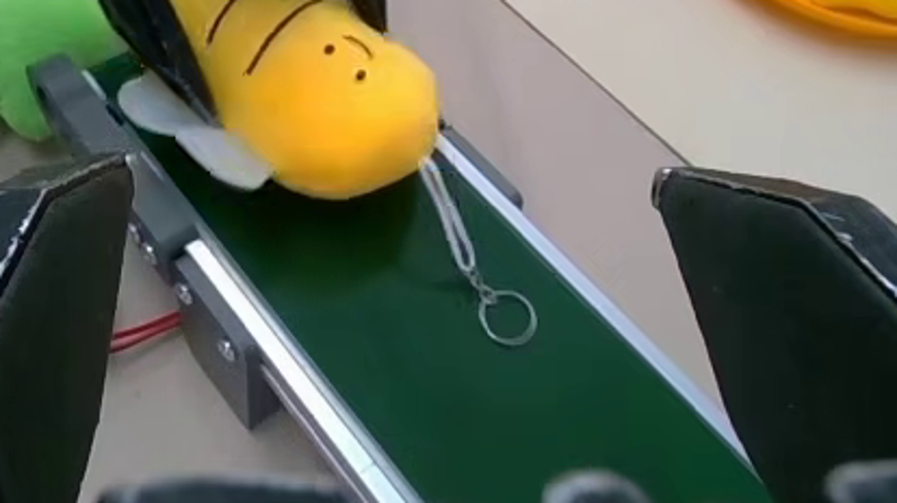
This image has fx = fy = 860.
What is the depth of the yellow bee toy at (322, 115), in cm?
27.7
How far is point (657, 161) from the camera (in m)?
0.38
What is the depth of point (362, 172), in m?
0.25
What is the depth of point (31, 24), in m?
0.33
